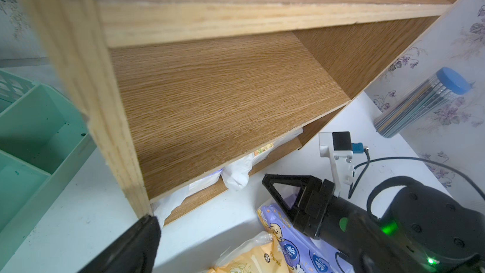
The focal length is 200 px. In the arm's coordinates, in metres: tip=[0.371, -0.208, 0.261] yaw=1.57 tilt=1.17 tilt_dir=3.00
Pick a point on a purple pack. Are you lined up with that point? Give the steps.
Purple pack: pixel (309, 257)
Spot straight below the gripper: (195, 261)
Offset right in the picture ≈ 0.153 m
Offset up in the picture ≈ 0.004 m
Picture right, in the arm's axes = (cos(yaw), sin(yaw)) = (cos(1.57), sin(1.57)) = (0.001, 1.000)
Picture up, in the arm's axes = (-sin(yaw), cos(yaw)) = (-1.000, 0.001)
Move = offset right × picture right + offset up × picture up = 0.153 × (0.001, 1.000) + 0.004 × (-1.000, 0.001) = (-0.004, 0.153) m
New position = tip + move = (0.371, -0.208) + (-0.004, 0.153) = (0.367, -0.055) m
Distance to move = √((-0.004)² + 0.153²) = 0.153 m
Lined up (within 0.02 m)? 0.153 ≥ 0.02, so no
